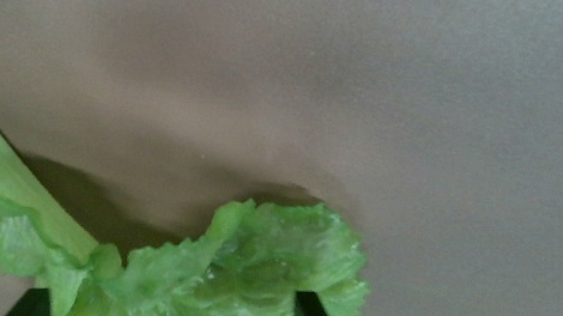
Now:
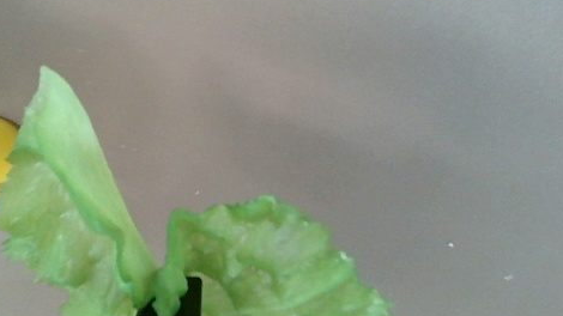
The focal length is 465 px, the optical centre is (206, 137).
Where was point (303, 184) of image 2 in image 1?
[419, 302]
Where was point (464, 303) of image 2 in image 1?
out of view
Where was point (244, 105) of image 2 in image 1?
[309, 150]
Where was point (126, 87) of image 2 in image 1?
[45, 110]
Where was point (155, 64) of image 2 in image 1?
[105, 56]
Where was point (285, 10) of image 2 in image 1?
out of view
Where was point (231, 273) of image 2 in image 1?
moved
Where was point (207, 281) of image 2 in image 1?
moved
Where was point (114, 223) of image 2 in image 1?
moved
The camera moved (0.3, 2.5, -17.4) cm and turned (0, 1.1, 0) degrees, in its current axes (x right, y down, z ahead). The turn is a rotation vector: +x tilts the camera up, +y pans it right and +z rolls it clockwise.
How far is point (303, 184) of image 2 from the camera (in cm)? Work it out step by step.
Same point in image 1: (419, 302)
Lens distortion: small
Corrected for the turn = (419, 302) rotated by (0, -1.1, 0) degrees = (408, 301)
Disparity in y = 301 - 184 = 117 px
Pixels from centre = 301 - 137 = 164 px
Depth = (focal length · move down - pixels from centre · move ahead) / disparity = (465 · 2.5 - 164 · (-17.4)) / 117 = (1162.5 - (-2853.6)) / 117 = 4016.1 / 117 = 34.3 cm
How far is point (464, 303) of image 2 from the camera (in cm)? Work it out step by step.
Same point in image 1: out of view, so can't triangulate
Estimated depth ≈ 39.5 cm
